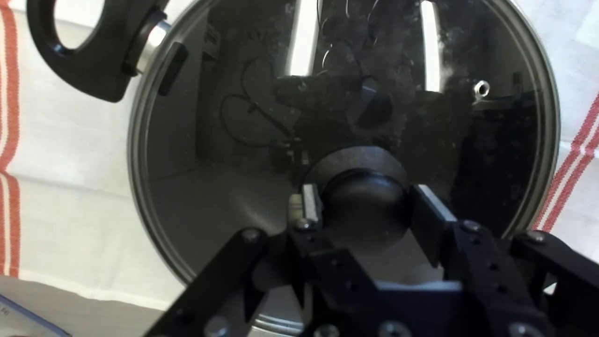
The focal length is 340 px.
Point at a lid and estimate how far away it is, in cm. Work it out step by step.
Location: (414, 77)
Opposite edges: (130, 150), (554, 88)
Apparent span = sqrt((554 - 130)^2 + (150 - 88)^2) = 429 px
Real span ≈ 25.2 cm
Distance from the camera = focal length * real span / apparent span = 340 * 25.2 / 429 = 20.0 cm
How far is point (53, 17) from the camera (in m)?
0.189
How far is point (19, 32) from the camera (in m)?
0.285
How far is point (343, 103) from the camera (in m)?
0.198
